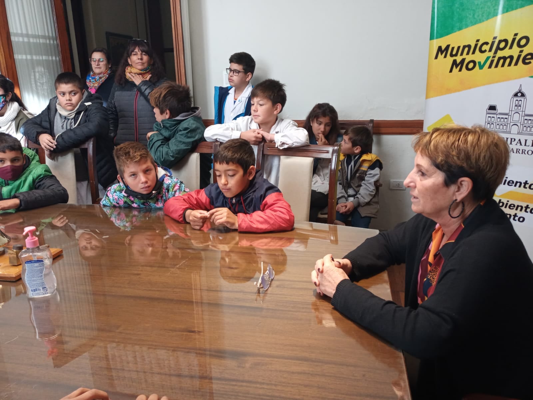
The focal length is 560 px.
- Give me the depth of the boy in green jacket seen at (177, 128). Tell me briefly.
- Maybe 2.74 m.
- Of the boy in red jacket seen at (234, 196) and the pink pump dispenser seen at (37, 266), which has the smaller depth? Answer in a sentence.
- Pretty sure it's the pink pump dispenser.
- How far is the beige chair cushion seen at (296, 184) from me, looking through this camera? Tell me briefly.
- About 2.33 m from the camera.
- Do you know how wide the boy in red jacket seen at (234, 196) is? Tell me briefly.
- Just about 0.42 m.
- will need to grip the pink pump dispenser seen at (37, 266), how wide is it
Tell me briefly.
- roughly 0.09 m
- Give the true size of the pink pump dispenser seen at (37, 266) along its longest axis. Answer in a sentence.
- I'd put the pink pump dispenser seen at (37, 266) at 0.20 m.
